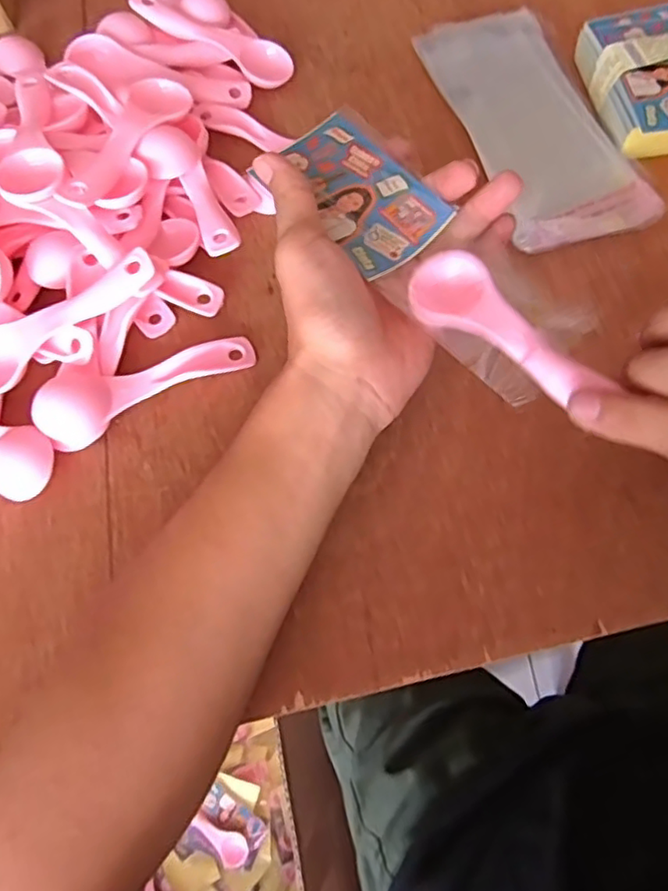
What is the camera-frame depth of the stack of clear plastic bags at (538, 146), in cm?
40.4
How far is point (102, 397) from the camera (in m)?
0.324
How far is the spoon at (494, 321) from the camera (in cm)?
27.3
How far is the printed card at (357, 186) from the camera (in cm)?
31.8
